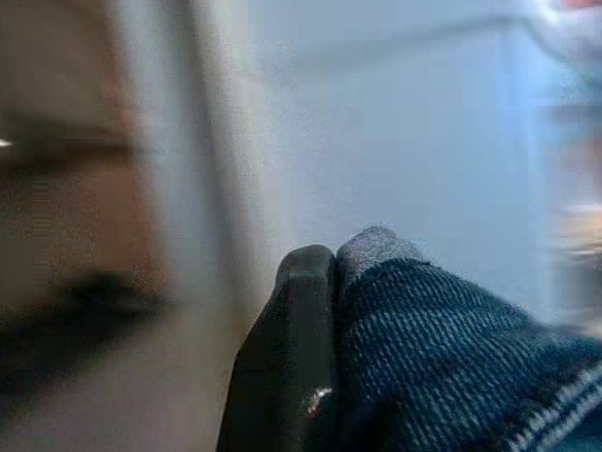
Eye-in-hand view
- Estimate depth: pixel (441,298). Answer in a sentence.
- The camera depth at pixel (441,298) is 0.068 m.
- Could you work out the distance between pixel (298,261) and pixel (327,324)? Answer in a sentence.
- The distance of pixel (298,261) from pixel (327,324) is about 0.026 m.
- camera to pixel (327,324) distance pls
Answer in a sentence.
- As far as I can tell, pixel (327,324) is 0.065 m from the camera.
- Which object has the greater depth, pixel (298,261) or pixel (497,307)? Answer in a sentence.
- Of pixel (298,261) and pixel (497,307), the more distant from the viewpoint is pixel (298,261).
